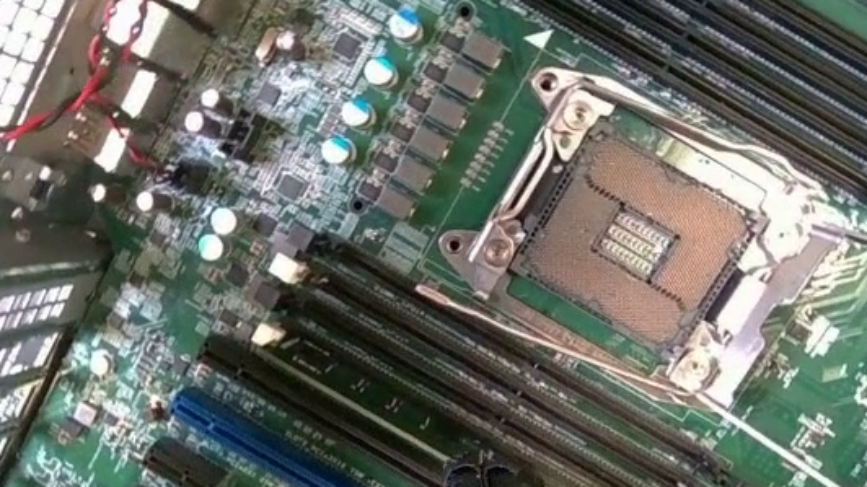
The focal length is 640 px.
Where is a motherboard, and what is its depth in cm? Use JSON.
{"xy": [445, 204], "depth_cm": 19.9}
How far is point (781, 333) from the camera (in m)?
0.20
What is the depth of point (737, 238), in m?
0.19
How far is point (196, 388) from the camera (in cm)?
21.3
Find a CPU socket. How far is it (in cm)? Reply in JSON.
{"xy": [667, 228], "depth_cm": 19.3}
